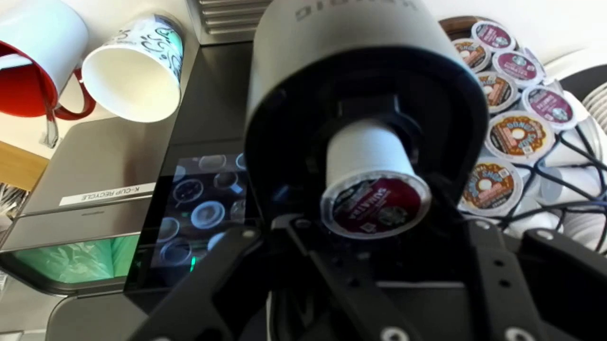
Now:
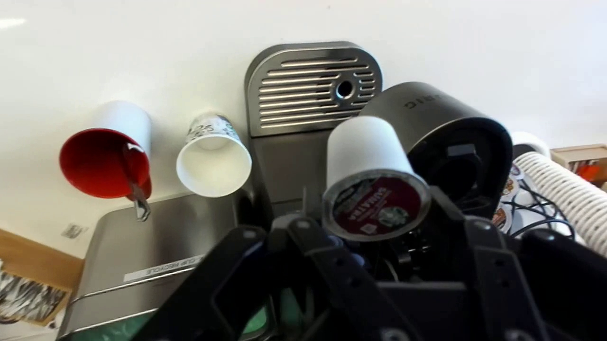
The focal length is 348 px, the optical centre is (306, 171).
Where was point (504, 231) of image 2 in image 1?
[505, 211]
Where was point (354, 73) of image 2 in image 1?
out of view
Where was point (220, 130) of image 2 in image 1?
[135, 39]
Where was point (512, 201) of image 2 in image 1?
[534, 164]
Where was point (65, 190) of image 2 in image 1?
hidden
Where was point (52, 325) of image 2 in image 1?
hidden
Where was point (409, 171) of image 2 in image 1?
moved
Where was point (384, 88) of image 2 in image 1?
out of view
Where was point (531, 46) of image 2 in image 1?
out of view
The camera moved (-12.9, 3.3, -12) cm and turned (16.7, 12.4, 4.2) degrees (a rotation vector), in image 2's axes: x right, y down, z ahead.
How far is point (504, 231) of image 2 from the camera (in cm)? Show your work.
In image 1: (505, 211)
Lens distortion: small
Corrected for the turn = (505, 211) rotated by (-16.7, -12.4, -4.2) degrees = (430, 299)
Shift in x = 430 - 504 = -74 px
Pixels from centre = 430 - 306 = 124 px
Depth = (focal length * move right - pixels from centre * move ahead) / shift = (348 * (-12.9) - 124 * (-12)) / (-74) = (-4489.2 - (-1488)) / (-74) = -3001.2 / (-74) = 40.6 cm
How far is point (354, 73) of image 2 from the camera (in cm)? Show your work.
In image 1: out of view, so can't triangulate
Depth by eye: about 48.8 cm
